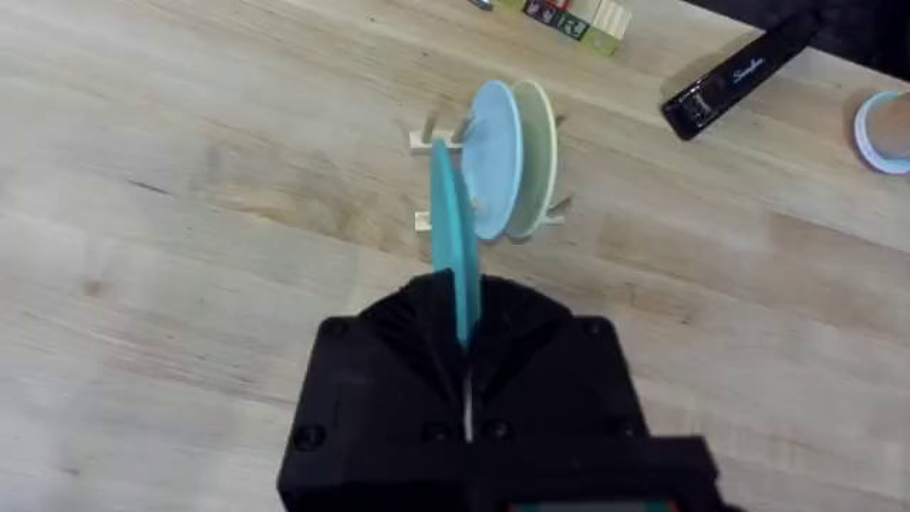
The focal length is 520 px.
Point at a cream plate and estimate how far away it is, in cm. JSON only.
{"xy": [539, 135], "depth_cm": 35.1}
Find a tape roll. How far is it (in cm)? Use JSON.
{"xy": [889, 130], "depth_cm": 48.3}
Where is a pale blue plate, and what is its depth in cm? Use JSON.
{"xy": [491, 142], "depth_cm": 37.5}
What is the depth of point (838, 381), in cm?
47.6
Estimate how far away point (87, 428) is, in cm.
37.3
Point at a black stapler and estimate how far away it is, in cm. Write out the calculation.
Pixel: (732, 77)
Edges: (734, 54), (756, 87)
Size in the image = √((756 - 734)² + (87 - 54)²) = 40 px
Physical size ≈ 3.4 cm
Distance from the camera = focal length · physical size / size in the image = 520 · 3.4 / 40 = 44.2 cm
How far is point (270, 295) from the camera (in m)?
0.406
